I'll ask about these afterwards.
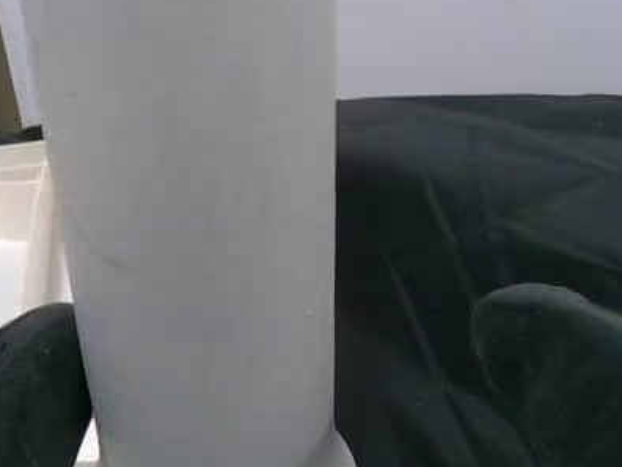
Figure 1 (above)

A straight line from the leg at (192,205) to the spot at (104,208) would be 11 millimeters long.
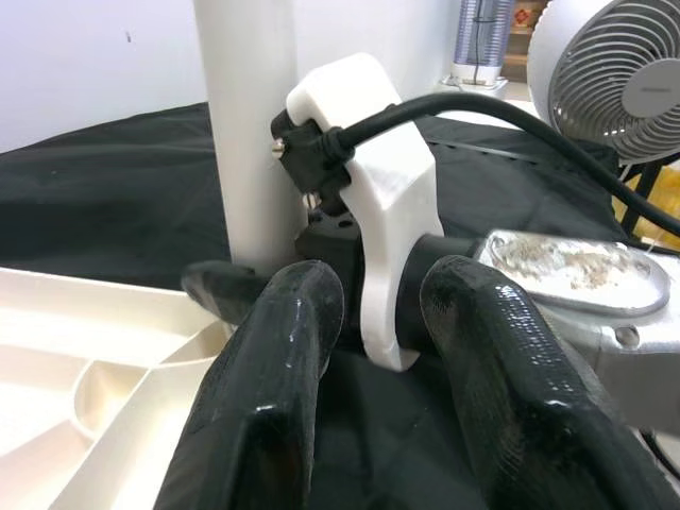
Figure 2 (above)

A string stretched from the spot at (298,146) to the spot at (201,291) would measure 84 millimeters.
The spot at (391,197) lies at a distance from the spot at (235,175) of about 66 millimeters.
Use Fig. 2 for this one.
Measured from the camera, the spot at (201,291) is 173 millimeters away.
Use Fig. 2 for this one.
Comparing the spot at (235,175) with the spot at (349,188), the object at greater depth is the spot at (235,175).
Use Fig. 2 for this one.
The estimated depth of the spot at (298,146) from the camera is 118 millimeters.
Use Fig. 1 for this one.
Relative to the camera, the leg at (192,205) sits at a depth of 70 millimeters.
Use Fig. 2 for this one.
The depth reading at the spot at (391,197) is 124 millimeters.
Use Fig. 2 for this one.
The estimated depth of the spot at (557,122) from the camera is 499 millimeters.
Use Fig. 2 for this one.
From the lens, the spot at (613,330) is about 116 millimeters away.
